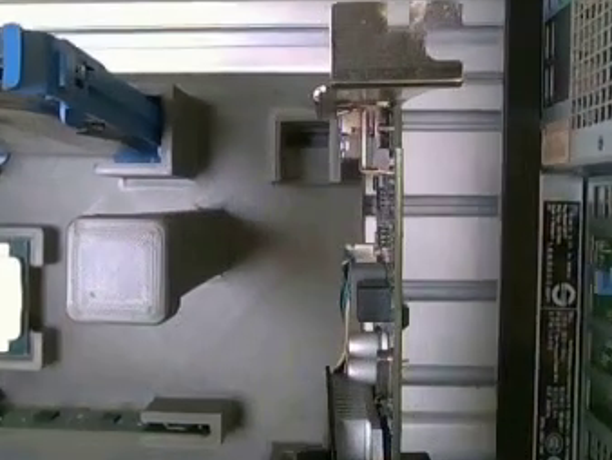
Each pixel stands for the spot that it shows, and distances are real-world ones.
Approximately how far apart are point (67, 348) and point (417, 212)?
0.573 ft

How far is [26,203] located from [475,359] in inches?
8.74

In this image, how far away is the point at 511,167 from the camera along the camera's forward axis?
0.310 m

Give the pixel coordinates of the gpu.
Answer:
[375,283]

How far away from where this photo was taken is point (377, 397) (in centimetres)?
13.6

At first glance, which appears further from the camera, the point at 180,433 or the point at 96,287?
the point at 180,433

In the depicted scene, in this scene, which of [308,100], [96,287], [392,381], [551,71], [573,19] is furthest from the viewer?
[308,100]

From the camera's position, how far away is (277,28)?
13.06 inches

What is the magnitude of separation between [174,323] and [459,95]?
0.169m

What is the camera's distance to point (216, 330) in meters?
0.332

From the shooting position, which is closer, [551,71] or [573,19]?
[573,19]

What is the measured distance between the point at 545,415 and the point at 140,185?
0.684 feet

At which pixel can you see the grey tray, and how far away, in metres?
(236, 354), 0.332 metres

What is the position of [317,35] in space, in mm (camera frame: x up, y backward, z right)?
(91, -331, 6)

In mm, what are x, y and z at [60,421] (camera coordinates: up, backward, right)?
(-85, -320, -109)

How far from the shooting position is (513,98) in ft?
1.013

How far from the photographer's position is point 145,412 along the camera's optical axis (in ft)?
1.026

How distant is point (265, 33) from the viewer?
33.2 cm

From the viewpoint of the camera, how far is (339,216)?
32.9 cm
